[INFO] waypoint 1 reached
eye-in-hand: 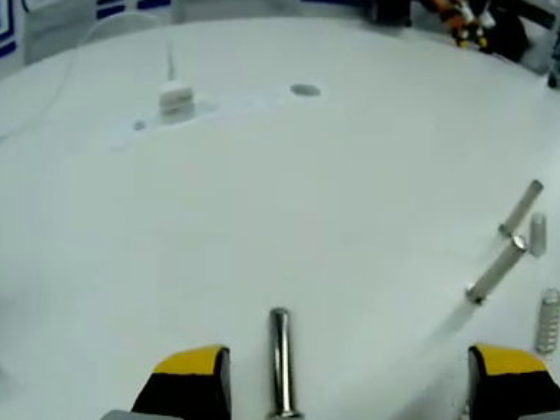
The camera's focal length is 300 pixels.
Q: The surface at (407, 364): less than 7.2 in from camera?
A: yes
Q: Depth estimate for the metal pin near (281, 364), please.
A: 5.3 in
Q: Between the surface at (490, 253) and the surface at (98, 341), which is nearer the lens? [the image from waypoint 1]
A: the surface at (98, 341)
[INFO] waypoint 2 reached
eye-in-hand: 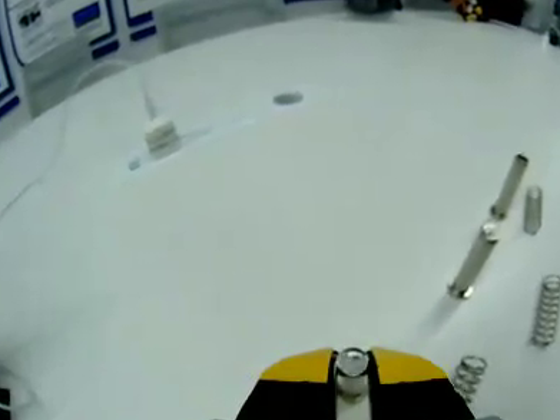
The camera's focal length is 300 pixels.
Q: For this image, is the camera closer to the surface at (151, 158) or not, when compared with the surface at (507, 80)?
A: yes
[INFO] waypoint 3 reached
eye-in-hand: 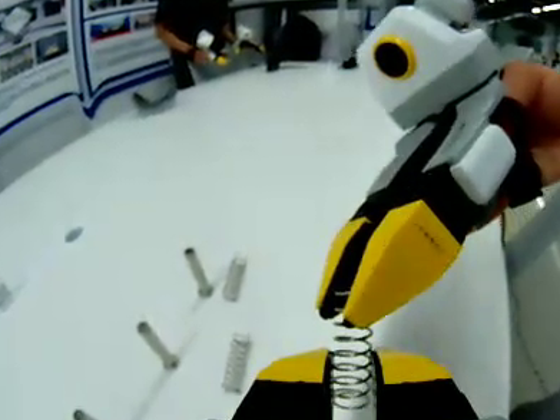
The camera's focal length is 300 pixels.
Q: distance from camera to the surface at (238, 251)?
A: 14.0 in
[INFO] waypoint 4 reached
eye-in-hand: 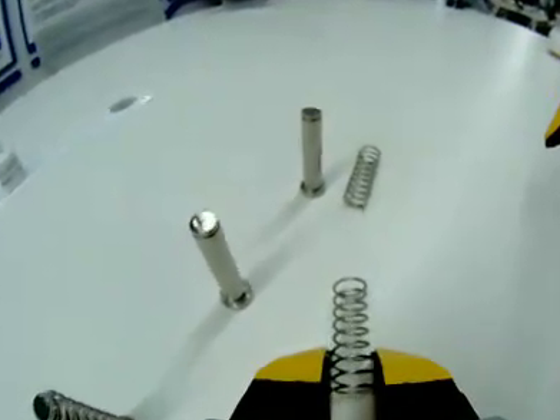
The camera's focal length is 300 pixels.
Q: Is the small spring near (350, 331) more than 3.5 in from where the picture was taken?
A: yes
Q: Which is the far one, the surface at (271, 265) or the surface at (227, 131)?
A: the surface at (227, 131)
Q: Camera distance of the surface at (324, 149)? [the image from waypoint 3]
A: 22.4 in
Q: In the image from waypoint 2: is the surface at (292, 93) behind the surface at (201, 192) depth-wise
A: yes
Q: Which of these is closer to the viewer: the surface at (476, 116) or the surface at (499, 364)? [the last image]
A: the surface at (499, 364)
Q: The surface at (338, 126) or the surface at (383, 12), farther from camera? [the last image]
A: the surface at (383, 12)
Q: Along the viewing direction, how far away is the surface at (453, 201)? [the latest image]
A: 7.1 in
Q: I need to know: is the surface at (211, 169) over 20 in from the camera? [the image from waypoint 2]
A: no
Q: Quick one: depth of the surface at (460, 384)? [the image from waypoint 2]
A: 4.7 in
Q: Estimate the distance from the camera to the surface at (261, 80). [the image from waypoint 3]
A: 48.5 in
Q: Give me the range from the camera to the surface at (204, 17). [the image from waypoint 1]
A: 29.5 in
